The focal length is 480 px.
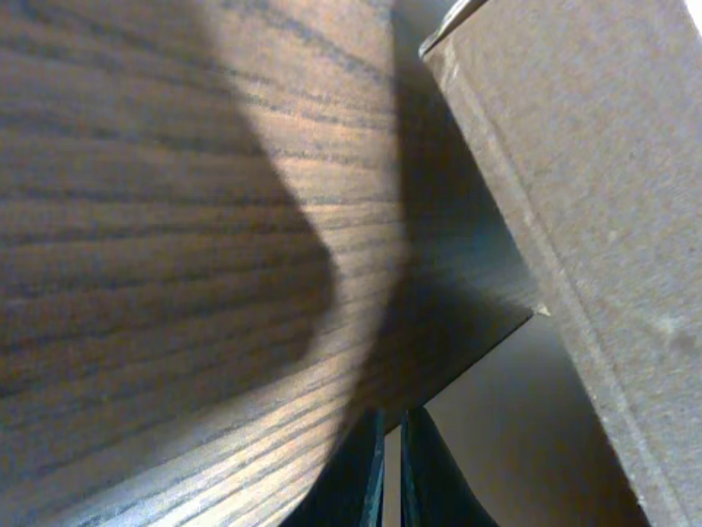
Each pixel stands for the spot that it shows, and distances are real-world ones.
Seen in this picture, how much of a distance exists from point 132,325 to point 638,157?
7.7cm

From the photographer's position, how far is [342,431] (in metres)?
0.129

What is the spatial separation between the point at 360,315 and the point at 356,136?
0.044 m

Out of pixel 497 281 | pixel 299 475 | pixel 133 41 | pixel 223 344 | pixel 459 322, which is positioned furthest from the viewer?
pixel 497 281

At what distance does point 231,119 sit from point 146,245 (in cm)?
2.2

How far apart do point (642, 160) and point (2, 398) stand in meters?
0.090

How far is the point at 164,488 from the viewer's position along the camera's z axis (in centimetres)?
8.3

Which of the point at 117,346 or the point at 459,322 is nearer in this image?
the point at 117,346

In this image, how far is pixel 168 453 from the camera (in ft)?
0.270

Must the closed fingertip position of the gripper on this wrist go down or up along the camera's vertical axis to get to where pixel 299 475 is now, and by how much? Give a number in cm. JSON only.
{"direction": "down", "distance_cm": 1.8}

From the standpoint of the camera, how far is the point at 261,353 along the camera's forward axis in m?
0.094

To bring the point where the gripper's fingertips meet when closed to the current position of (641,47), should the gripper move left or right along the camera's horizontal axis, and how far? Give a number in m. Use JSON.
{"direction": "right", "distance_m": 0.034}

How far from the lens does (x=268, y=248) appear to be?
3.42 inches

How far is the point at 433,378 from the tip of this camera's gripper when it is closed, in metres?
0.081

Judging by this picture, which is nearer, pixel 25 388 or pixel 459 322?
pixel 25 388

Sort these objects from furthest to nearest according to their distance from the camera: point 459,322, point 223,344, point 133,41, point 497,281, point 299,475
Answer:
point 497,281, point 459,322, point 299,475, point 223,344, point 133,41

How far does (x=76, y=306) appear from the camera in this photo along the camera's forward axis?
6.4 cm

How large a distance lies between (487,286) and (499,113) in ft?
0.404

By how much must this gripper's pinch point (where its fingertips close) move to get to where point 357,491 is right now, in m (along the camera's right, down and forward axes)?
(-0.006, -0.004, -0.033)

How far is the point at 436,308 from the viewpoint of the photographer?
15.6cm

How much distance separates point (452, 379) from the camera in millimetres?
191

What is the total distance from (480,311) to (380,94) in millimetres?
120

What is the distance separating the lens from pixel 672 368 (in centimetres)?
6.7

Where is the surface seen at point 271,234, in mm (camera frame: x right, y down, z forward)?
(-14, -5, 87)

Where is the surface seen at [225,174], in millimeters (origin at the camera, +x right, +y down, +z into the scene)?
(-19, -14, 76)

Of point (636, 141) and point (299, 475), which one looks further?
point (299, 475)

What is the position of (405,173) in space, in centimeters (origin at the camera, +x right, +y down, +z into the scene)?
(1.4, -2.2, 11.7)
